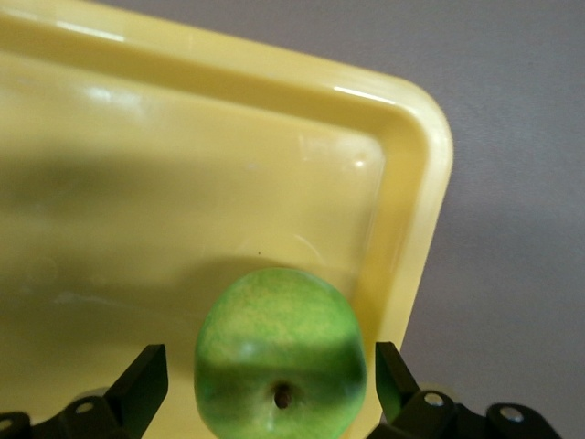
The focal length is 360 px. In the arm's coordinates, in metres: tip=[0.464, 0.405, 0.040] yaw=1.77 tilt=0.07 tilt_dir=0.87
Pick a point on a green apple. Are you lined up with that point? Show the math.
Green apple: at (281, 365)
Where the gripper would land: (271, 349)
Error right in the picture: about 0.005 m
Error up in the picture: about 0.008 m (measured parallel to the ground, though from here the point appears below the landing spot)
Picture right, in the arm's axes = (cos(yaw), sin(yaw)) = (cos(1.77), sin(1.77)) = (-0.198, 0.980)
Picture up, in the arm's axes = (-sin(yaw), cos(yaw)) = (-0.980, -0.198)
Move = error right * picture right + error up * picture up = 0.005 * (-0.198, 0.980) + 0.008 * (-0.980, -0.198) = (-0.009, 0.003) m
New position = tip + move = (0.464, 0.405) + (-0.009, 0.003) = (0.455, 0.408) m
Distance to move = sqrt((-0.009)^2 + 0.003^2) = 0.009 m
Lined up (within 0.02 m)? 0.009 < 0.02, so yes
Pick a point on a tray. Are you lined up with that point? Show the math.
Tray: at (179, 159)
Where the gripper would land: (271, 349)
Error right in the picture: about -0.046 m
Error up in the picture: about 0.088 m
Picture right, in the arm's axes = (cos(yaw), sin(yaw)) = (cos(1.77), sin(1.77)) = (-0.198, 0.980)
Picture up, in the arm's axes = (-sin(yaw), cos(yaw)) = (-0.980, -0.198)
Move = error right * picture right + error up * picture up = -0.046 * (-0.198, 0.980) + 0.088 * (-0.980, -0.198) = (-0.077, -0.063) m
New position = tip + move = (0.464, 0.405) + (-0.077, -0.063) = (0.387, 0.342) m
Distance to move = sqrt((-0.077)^2 + (-0.063)^2) = 0.099 m
Lined up (within 0.02 m)? 0.099 >= 0.02, so no
